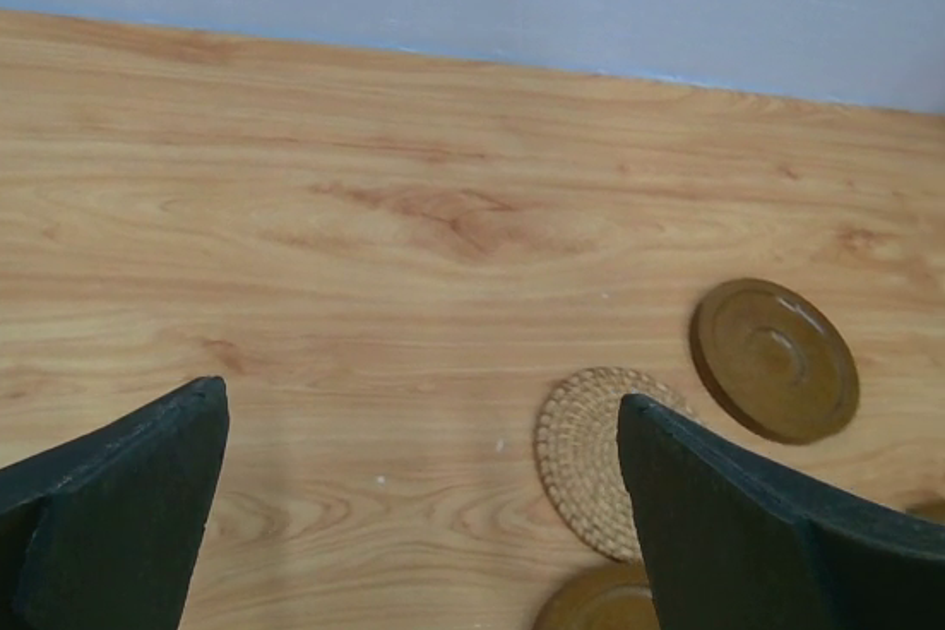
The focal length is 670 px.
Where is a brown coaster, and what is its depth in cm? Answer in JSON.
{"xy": [772, 358], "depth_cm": 40.5}
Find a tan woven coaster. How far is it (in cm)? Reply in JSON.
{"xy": [577, 421], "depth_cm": 35.7}
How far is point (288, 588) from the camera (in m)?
0.286
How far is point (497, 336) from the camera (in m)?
0.373
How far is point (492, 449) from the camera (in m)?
0.340
